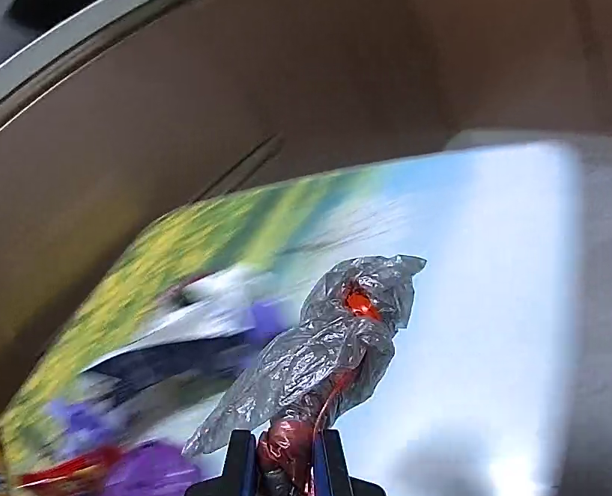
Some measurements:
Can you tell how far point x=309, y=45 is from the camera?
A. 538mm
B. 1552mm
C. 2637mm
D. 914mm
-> D
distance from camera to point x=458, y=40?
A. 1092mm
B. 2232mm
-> A
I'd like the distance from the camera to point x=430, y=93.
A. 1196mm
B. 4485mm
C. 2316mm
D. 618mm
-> A
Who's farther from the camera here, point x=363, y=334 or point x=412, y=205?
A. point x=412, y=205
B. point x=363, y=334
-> A
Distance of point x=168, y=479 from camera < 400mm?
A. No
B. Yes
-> B
